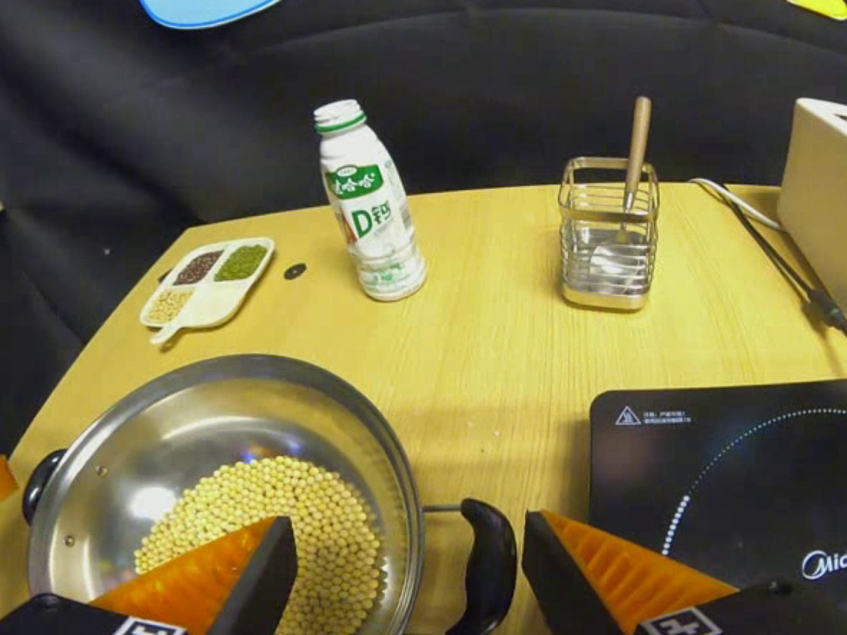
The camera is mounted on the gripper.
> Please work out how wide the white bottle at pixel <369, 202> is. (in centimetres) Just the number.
6.2
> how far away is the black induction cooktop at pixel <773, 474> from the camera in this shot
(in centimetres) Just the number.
16.8
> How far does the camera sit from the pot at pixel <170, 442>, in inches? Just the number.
11.8
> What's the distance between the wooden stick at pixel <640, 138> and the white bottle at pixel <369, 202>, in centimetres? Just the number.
24.7
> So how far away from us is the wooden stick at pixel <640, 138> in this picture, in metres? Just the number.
0.329
